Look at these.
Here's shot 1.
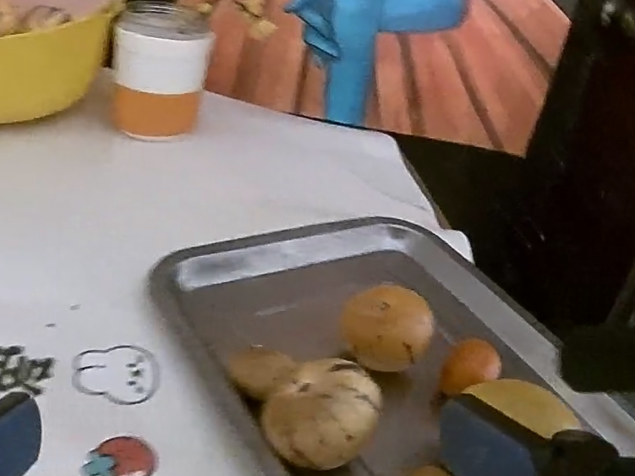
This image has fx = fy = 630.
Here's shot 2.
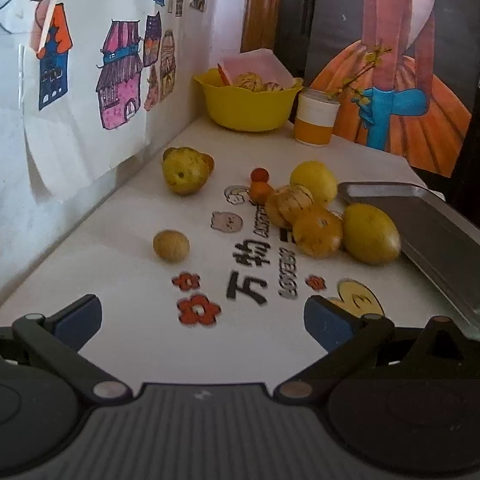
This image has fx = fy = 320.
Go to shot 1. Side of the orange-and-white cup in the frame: left.
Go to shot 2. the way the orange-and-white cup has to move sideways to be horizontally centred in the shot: left.
